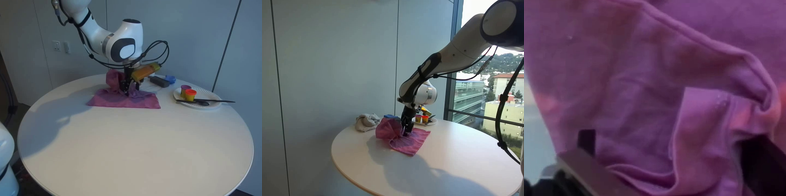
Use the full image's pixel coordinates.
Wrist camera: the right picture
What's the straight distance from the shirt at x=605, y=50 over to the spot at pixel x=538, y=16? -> Around 31 mm
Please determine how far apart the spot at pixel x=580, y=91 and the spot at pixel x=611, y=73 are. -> Around 16 mm
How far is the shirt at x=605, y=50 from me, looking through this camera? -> Around 156 mm
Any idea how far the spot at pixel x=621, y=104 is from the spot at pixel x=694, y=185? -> Around 49 mm
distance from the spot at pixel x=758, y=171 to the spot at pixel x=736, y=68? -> Around 43 mm
